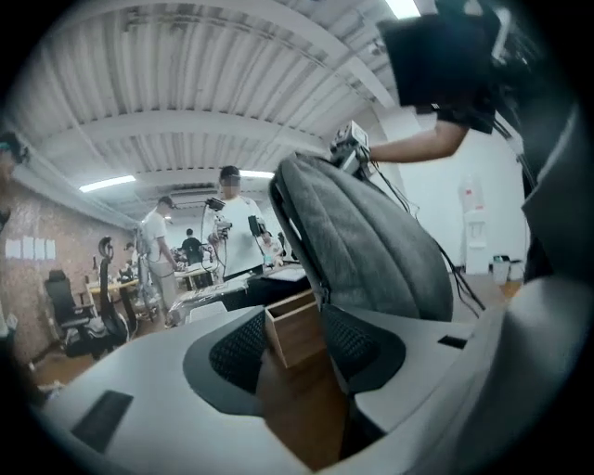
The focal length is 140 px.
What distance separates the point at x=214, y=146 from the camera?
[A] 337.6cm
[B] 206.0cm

B

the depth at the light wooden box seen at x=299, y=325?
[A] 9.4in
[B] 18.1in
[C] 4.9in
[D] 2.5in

A

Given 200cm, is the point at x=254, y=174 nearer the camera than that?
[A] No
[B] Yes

A

